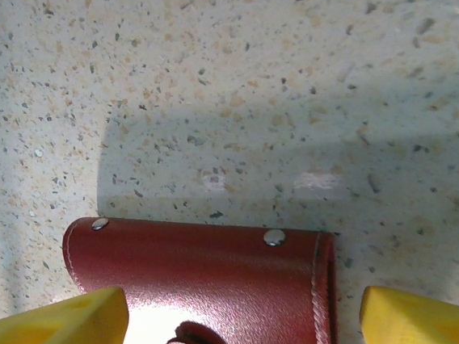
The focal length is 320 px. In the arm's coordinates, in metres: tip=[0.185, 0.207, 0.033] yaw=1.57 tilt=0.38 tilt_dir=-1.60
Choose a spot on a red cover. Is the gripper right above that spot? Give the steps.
Red cover: pixel (211, 291)
Going straight down, the gripper lands at: (247, 294)
Offset right in the image ≈ -0.013 m
Offset up in the image ≈ -0.003 m
Image right, in the arm's axes = (cos(yaw), sin(yaw)) = (cos(1.57), sin(1.57)) = (0.001, 1.000)
Image up, in the arm's axes = (-sin(yaw), cos(yaw)) = (-1.000, 0.001)
Move = offset right × image right + offset up × image up = -0.013 × (0.001, 1.000) + (-0.003) × (-1.000, 0.001) = (0.003, -0.013) m
Goal = tip + move = (0.185, 0.207) + (0.003, -0.013) = (0.188, 0.194) m
Distance to move = √(0.003² + (-0.013)²) = 0.013 m
Lined up (within 0.02 m)? 0.013 < 0.02, so yes
